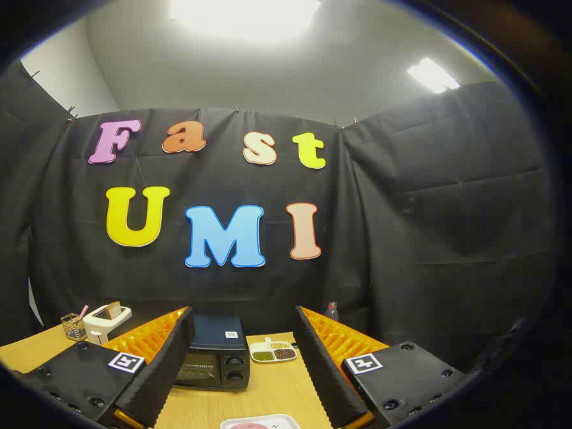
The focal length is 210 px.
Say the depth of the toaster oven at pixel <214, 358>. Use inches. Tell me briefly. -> Maybe 12.8 inches.
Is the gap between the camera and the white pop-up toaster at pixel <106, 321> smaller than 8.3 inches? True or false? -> false
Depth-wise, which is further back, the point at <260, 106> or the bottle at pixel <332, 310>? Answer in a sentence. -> The farther one is the point at <260, 106>.
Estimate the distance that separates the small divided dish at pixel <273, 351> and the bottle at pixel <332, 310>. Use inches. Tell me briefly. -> 10.1 inches or so.
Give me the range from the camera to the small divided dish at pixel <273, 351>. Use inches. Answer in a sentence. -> I'd say 22.1 inches.
